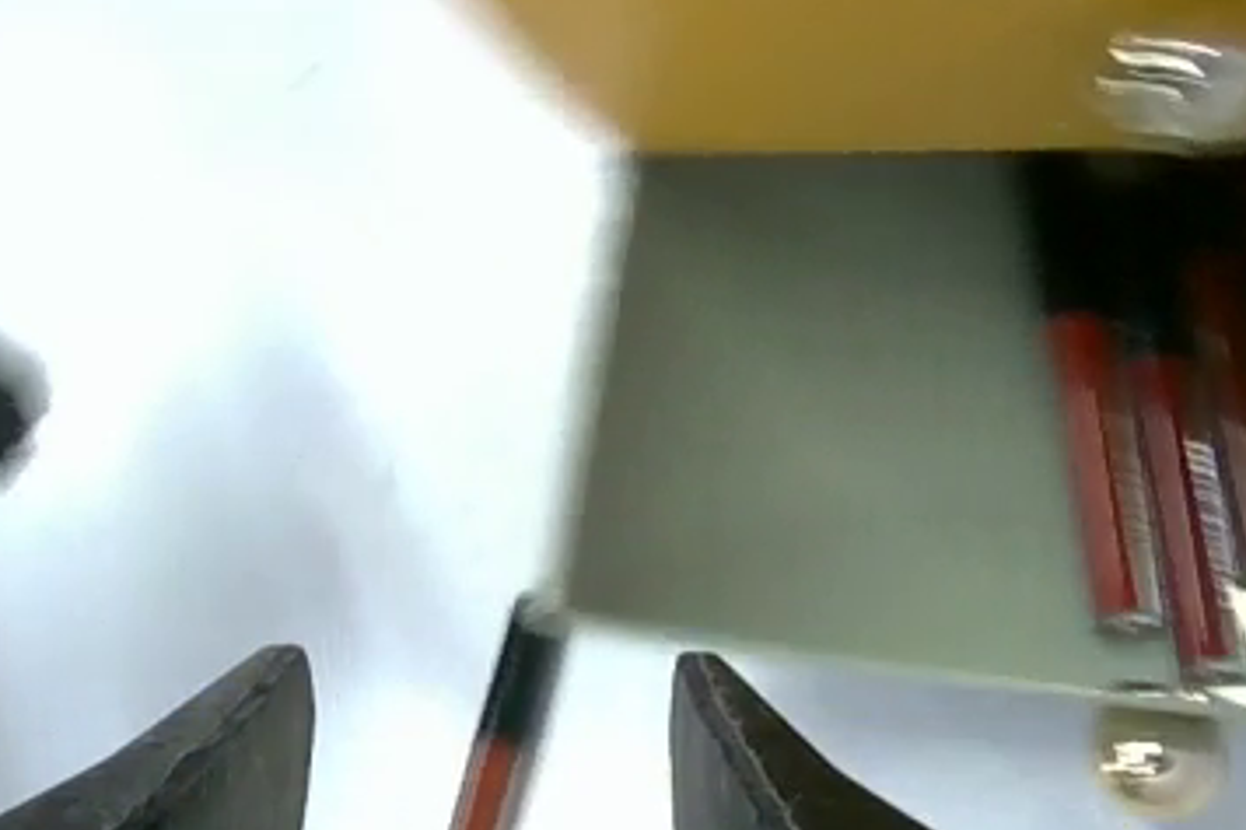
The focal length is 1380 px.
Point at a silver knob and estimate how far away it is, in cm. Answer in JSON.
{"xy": [1174, 92], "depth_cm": 18.8}
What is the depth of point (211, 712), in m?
0.121
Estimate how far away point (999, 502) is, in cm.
31.2
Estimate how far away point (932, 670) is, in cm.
31.0
